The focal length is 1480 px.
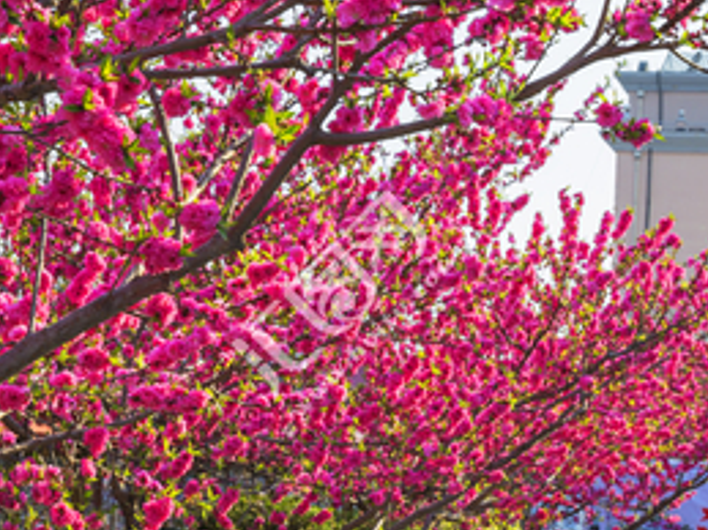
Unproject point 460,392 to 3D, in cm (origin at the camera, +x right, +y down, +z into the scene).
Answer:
(66, 78, 911)

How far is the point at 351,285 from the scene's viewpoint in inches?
323

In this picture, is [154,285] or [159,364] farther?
[159,364]

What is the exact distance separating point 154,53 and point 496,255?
702 cm

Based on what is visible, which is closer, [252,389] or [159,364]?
[159,364]

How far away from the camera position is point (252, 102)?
12.1ft

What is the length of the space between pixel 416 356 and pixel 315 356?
817 mm

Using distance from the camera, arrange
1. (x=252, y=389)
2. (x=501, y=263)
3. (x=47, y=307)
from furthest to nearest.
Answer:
(x=501, y=263) → (x=252, y=389) → (x=47, y=307)

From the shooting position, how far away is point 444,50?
4.22m

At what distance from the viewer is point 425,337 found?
963 cm

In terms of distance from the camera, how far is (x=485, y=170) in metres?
9.64

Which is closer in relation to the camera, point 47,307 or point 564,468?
point 47,307

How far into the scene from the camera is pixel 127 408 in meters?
6.96

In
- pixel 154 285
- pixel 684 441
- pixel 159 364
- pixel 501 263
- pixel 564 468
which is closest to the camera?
pixel 154 285

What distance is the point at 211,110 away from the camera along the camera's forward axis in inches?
264

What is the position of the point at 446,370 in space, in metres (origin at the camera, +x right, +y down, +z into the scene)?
(0.57, 0.64, 9.07)

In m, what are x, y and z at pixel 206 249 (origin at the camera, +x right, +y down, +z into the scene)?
(-0.37, -0.04, 3.74)

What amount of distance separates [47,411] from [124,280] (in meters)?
2.69

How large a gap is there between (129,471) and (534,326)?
469 centimetres

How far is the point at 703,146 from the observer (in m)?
50.5

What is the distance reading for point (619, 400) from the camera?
38.1 ft

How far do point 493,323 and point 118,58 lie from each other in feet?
23.9

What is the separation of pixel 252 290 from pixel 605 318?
678 cm
